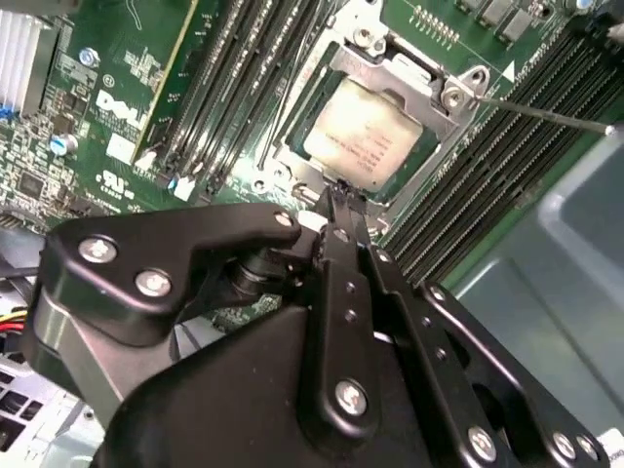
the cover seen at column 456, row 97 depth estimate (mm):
163
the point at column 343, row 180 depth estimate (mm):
166
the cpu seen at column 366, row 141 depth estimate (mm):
172
